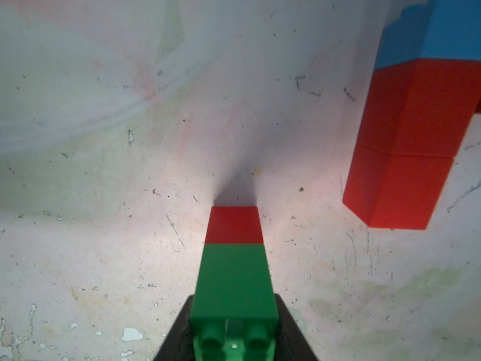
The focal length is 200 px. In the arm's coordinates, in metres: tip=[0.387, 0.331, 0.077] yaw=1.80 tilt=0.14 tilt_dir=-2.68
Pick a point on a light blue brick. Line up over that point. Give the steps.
Light blue brick: pixel (449, 34)
Where the gripper would land: (233, 229)
Offset right in the image ≈ 0.091 m
Offset up in the image ≈ 0.109 m
Image right, in the arm's axes = (cos(yaw), sin(yaw)) = (cos(1.80), sin(1.80)) = (-0.227, 0.974)
Image up, in the arm's axes = (-sin(yaw), cos(yaw)) = (-0.974, -0.227)
Move = offset right × image right + offset up × image up = 0.091 × (-0.227, 0.974) + 0.109 × (-0.974, -0.227) = (-0.127, 0.064) m
Goal = tip + move = (0.387, 0.331) + (-0.127, 0.064) = (0.260, 0.395) m
Distance to move = √((-0.127)² + 0.064²) = 0.142 m
Already lined up (within 0.02 m)? 0.142 ≥ 0.02, so no
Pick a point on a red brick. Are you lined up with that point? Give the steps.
Red brick: pixel (234, 225)
Where the gripper would land: (233, 229)
Offset right in the image ≈ 0.001 m
Offset up in the image ≈ 0.019 m
Image right, in the arm's axes = (cos(yaw), sin(yaw)) = (cos(1.80), sin(1.80)) = (-0.227, 0.974)
Image up, in the arm's axes = (-sin(yaw), cos(yaw)) = (-0.974, -0.227)
Move = offset right × image right + offset up × image up = 0.001 × (-0.227, 0.974) + 0.019 × (-0.974, -0.227) = (-0.019, -0.003) m
Goal = tip + move = (0.387, 0.331) + (-0.019, -0.003) = (0.368, 0.328) m
Distance to move = √((-0.019)² + (-0.003)²) = 0.019 m
Lined up (within 0.02 m)? 0.019 < 0.02, so yes
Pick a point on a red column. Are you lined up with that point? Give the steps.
Red column: pixel (406, 141)
Where the gripper would land: (233, 229)
Offset right in the image ≈ 0.087 m
Offset up in the image ≈ 0.067 m
Image right, in the arm's axes = (cos(yaw), sin(yaw)) = (cos(1.80), sin(1.80)) = (-0.227, 0.974)
Image up, in the arm's axes = (-sin(yaw), cos(yaw)) = (-0.974, -0.227)
Move = offset right × image right + offset up × image up = 0.087 × (-0.227, 0.974) + 0.067 × (-0.974, -0.227) = (-0.085, 0.070) m
Goal = tip + move = (0.387, 0.331) + (-0.085, 0.070) = (0.302, 0.401) m
Distance to move = √((-0.085)² + 0.070²) = 0.110 m
Lined up (within 0.02 m)? 0.110 ≥ 0.02, so no
